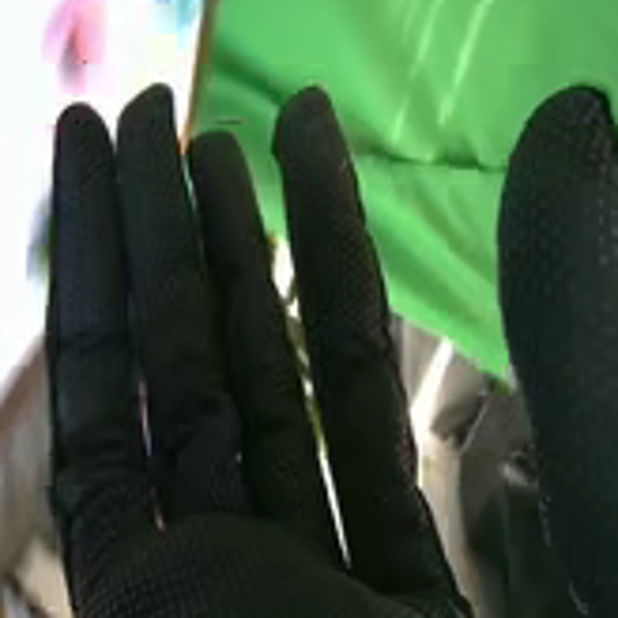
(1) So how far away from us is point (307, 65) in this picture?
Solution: approx. 1.32 metres
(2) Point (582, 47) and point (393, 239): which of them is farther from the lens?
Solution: point (393, 239)
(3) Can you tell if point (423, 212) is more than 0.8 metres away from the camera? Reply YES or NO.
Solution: YES
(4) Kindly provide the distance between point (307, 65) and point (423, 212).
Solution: approx. 0.46 metres
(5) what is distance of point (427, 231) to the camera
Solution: approx. 1.42 metres
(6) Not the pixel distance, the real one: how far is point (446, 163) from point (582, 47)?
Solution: approx. 0.37 metres
